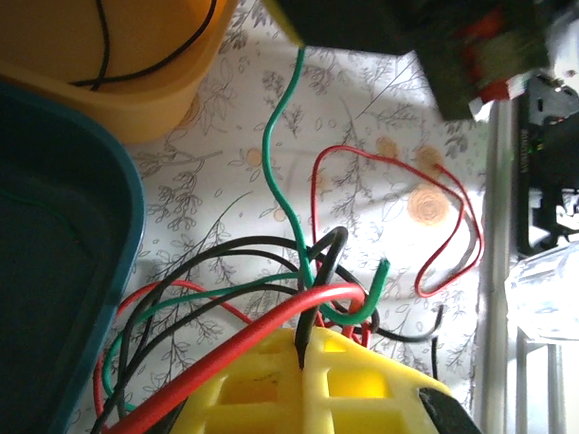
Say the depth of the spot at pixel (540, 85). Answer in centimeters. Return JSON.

{"estimate_cm": 35.6}

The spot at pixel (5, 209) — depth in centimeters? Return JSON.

{"estimate_cm": 19.0}

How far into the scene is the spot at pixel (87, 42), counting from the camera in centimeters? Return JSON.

{"estimate_cm": 23.0}

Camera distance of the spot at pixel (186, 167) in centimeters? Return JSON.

{"estimate_cm": 23.1}

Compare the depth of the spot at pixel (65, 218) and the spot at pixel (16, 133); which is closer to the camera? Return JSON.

{"estimate": "spot at pixel (16, 133)"}

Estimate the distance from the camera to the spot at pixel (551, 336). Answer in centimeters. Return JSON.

{"estimate_cm": 25.5}

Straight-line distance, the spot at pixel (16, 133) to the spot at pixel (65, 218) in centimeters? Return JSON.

{"estimate_cm": 4.9}

